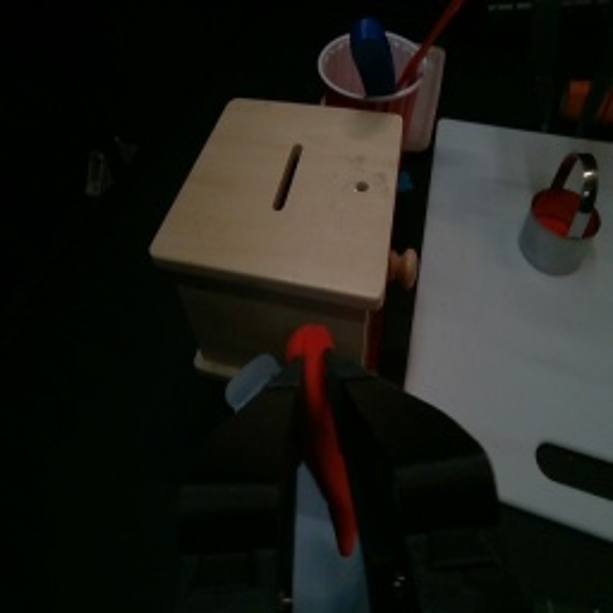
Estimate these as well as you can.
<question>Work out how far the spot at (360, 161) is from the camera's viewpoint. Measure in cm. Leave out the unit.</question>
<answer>27</answer>
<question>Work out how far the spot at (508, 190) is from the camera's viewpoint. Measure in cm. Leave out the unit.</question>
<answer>40</answer>
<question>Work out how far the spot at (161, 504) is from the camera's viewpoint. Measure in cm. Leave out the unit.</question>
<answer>27</answer>
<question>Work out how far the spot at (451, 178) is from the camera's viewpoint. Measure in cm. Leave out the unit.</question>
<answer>41</answer>
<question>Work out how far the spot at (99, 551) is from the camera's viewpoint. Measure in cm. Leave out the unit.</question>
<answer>25</answer>
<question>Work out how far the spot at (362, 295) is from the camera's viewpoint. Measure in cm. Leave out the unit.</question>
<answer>22</answer>
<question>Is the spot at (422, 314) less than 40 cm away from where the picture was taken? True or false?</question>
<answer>True.</answer>
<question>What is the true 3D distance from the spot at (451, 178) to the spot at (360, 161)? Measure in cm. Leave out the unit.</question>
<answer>18</answer>
